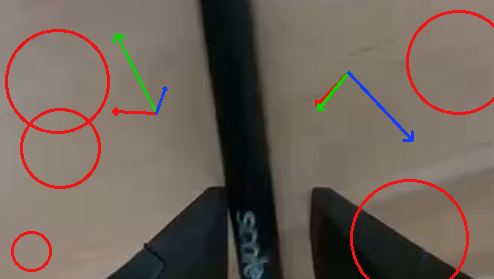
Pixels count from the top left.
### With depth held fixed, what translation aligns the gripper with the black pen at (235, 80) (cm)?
left by 0.9 cm / up by 3.1 cm

